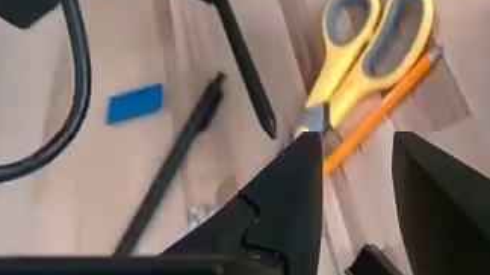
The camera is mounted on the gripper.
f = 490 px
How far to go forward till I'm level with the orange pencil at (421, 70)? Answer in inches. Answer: Around 6.8 in to go.
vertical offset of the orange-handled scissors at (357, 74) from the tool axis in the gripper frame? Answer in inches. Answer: Move 2.1 in down.
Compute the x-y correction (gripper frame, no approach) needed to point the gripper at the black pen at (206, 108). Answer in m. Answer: In the gripper's frame, pointing the fingers straight at the black pen at (206, 108) calls for a shift of 0.085 m to the left and 0.086 m down.
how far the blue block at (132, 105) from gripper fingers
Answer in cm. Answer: 28.4 cm away.
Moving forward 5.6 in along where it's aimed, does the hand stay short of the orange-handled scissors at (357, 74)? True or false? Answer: True.
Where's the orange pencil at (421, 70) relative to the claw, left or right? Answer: Pretty sure it's right.
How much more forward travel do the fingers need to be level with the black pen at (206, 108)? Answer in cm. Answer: Close to 20.1 cm.
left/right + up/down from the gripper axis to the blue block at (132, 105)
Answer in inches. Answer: Move the gripper 5.7 in to the left and 3.7 in down.
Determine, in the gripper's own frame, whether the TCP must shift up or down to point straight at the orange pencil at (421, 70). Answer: It's down in the gripper's frame.
